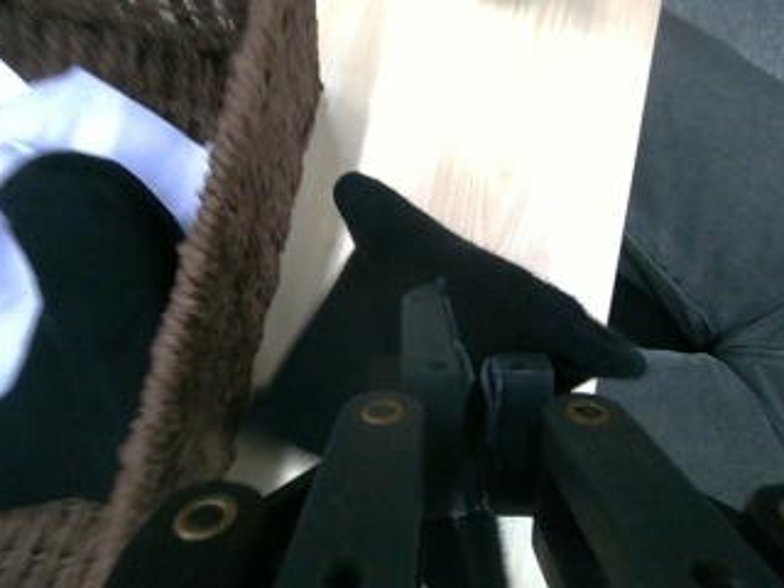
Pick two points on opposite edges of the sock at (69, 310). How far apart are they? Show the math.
Actual span ≈ 14.1 cm
Endpoints: (30, 503), (100, 160)
Apparent span = √((100 − 30)² + (503 − 160)²) = 350 px
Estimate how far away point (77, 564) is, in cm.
22.1
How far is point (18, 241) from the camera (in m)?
0.183
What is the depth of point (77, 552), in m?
0.221
